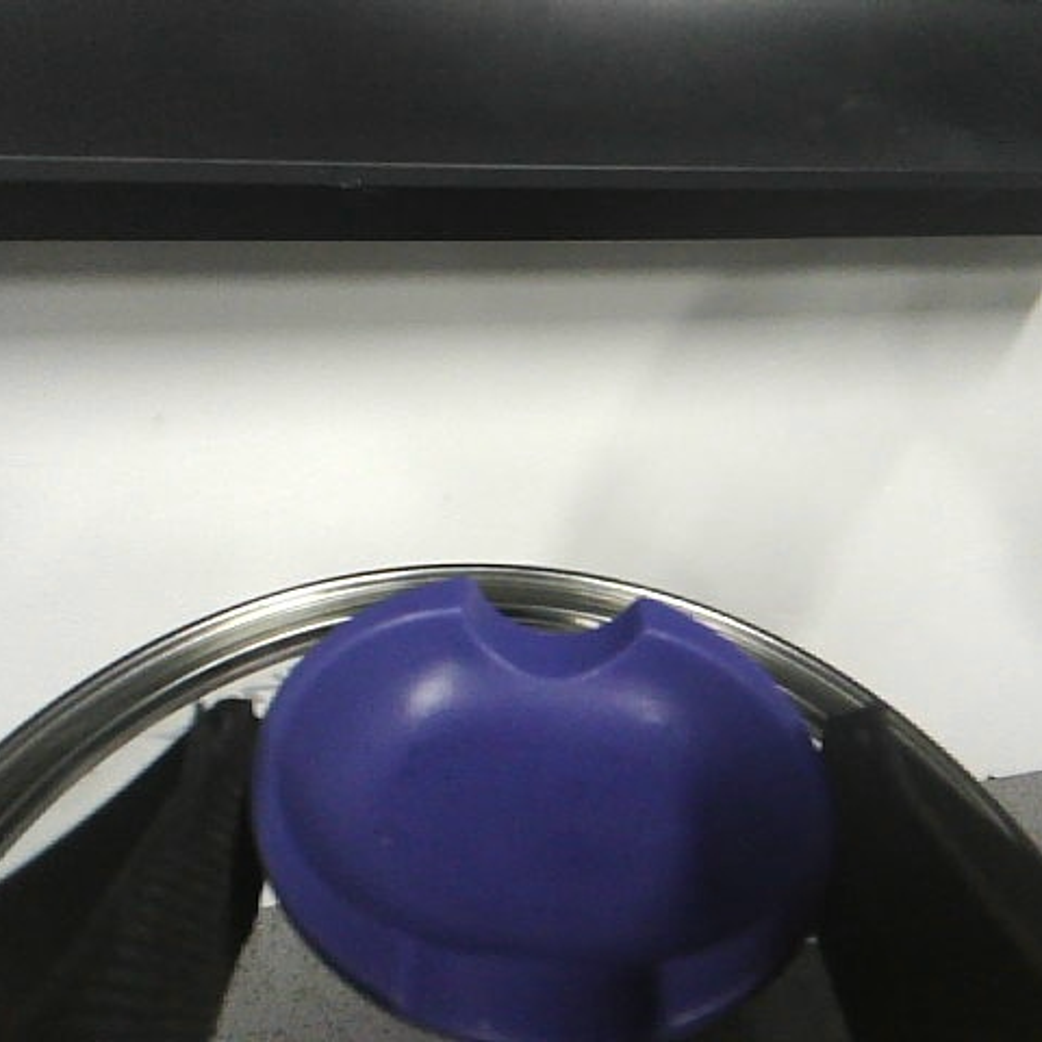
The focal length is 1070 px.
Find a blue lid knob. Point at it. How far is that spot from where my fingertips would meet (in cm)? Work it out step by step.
Where the fingertips would meet: at (544, 782), depth ≈ 11.6 cm
Blue lid knob: at (535, 834), depth ≈ 11.7 cm
Forward = object depth − fingertip depth = 11.7 − 11.6 = 0.1 cm
Right of the fingertips ≈ -0.1 cm
Down from the fingertips ≈ 0.6 cm
Straight-line distance = √(forward² + right² + down²) = √(0.1² + (-0.1)² + 0.6²) = 0.6 cm
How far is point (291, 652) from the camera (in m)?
0.18
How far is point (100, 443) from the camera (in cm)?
36.3
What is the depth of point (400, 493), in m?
0.41
